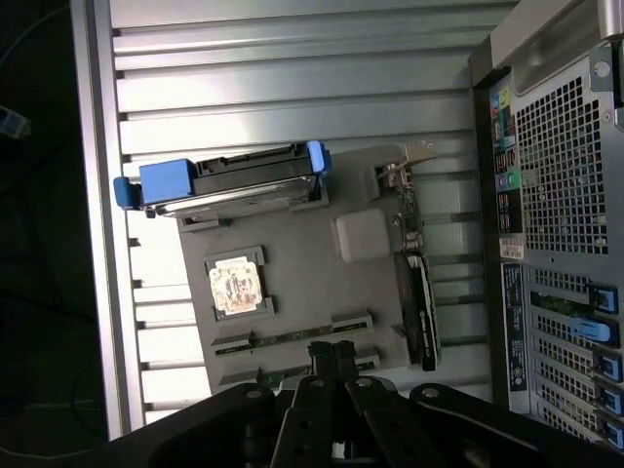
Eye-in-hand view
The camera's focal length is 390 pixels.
Q: Determine whether the surface at column 463, row 202 is positioned at a distance of less than 0.57 m from the camera. Answer yes or no.
A: Yes.
Q: Work out how far the open case seen at column 560, row 245 is from the surface at column 607, row 330. Answer in a sentence.
A: Going straight from the open case seen at column 560, row 245 to the surface at column 607, row 330 covers 0.065 m.
Q: Find the distance between the square silver processor seen at column 237, row 285 and the camera. Answer in a sentence.
A: The z-distance from the camera to the square silver processor seen at column 237, row 285 is 0.344 m.
Q: How far from the camera would you say the surface at column 498, row 414 is? Answer in a sentence.
A: The surface at column 498, row 414 appears at a camera distance of 0.092 m.
Q: Out of the open case seen at column 560, row 245 and the hard drive seen at column 233, row 180, which one is the farther away? Answer in a sentence.
A: In terms of distance to the camera, between the open case seen at column 560, row 245 and the hard drive seen at column 233, row 180 the larger belongs to the open case.
